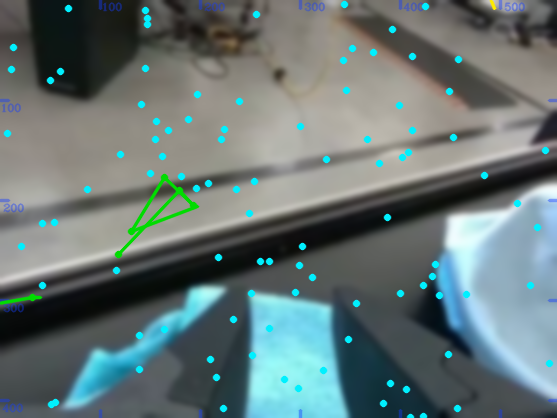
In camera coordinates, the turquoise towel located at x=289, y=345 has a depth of 24.3cm.
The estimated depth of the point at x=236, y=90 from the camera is 245.8cm.
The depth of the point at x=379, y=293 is 34.8cm.
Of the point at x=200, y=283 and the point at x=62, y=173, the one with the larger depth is the point at x=62, y=173.
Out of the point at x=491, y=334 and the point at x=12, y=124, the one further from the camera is the point at x=12, y=124.
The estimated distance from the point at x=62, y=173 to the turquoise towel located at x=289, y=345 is 167.7cm.
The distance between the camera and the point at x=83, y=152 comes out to 183.0cm.
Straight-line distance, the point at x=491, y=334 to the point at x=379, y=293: 8.6cm.
